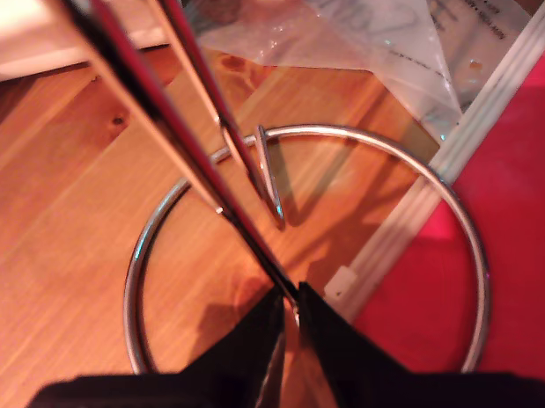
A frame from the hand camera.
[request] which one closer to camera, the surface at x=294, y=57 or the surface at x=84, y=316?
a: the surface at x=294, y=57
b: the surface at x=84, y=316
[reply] b
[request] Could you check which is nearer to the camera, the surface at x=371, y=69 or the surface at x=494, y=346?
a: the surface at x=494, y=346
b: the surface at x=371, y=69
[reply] a
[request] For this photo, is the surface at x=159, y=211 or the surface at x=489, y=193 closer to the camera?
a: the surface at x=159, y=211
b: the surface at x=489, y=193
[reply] b
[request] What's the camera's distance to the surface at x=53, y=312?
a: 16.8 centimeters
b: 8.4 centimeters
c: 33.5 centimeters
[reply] a
